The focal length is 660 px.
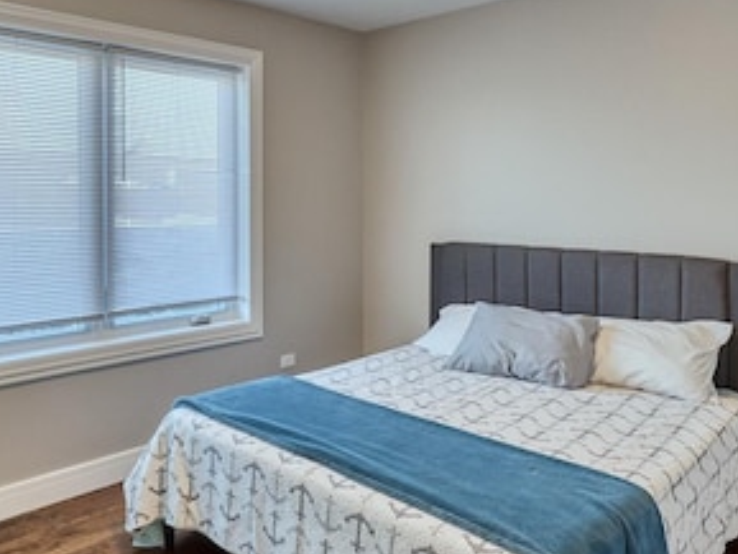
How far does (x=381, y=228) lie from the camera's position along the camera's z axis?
179 inches

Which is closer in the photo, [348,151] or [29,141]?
[29,141]

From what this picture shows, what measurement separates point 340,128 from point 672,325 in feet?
7.06

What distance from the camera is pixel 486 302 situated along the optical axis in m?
4.00

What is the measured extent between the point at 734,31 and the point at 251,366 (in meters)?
2.88

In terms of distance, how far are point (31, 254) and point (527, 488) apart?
2.21 metres

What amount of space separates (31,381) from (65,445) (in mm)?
374

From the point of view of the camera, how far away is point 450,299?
4173mm

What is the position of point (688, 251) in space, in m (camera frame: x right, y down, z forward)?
(1.42, -0.15, 3.54)

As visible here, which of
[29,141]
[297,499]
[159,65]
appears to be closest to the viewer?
[297,499]

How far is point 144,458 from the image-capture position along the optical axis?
2634 mm

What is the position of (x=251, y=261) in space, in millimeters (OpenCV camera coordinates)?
(-709, -94, 3848)

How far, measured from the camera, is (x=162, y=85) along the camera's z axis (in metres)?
3.32

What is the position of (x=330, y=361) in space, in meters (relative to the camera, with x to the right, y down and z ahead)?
(-0.30, 0.54, 4.50)

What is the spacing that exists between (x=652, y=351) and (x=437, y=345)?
0.97 metres

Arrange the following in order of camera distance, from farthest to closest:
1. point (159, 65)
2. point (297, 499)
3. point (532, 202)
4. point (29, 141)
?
point (532, 202) > point (159, 65) > point (29, 141) > point (297, 499)

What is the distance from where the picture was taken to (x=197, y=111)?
139 inches

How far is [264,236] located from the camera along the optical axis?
3.90 m

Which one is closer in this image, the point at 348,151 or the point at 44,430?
the point at 44,430

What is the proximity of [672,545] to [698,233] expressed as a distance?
65.6 inches

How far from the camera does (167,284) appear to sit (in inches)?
137

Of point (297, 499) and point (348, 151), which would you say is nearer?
point (297, 499)

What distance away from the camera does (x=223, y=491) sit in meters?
2.43
